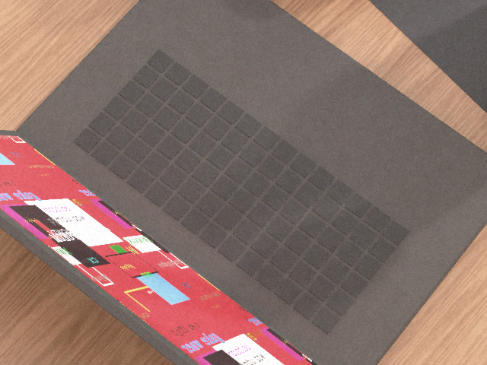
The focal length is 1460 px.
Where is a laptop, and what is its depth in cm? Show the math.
Position in the image: (241, 188)
Edges: (79, 64), (410, 320)
Apparent size = √((410 - 79)² + (320 - 64)²) = 418 px
Real size ≈ 35.0 cm
Distance from the camera = focal length · real size / apparent size = 1460 · 35.0 / 418 = 122.2 cm
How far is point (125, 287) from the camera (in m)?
1.002
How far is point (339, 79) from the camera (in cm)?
123.9
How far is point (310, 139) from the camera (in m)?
1.216
